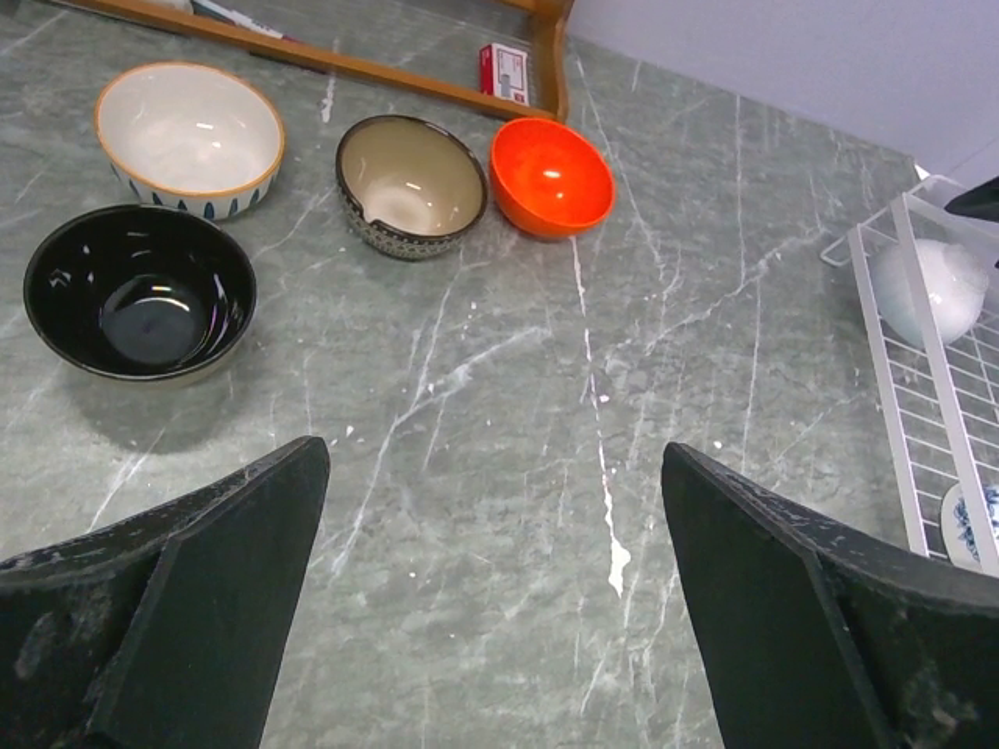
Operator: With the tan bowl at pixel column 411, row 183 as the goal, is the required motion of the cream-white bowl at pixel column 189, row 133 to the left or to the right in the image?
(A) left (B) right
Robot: B
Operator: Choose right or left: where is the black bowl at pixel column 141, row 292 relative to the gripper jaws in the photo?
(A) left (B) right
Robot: A
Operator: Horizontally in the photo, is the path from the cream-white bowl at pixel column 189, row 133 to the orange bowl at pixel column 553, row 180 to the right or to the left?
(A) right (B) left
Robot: A
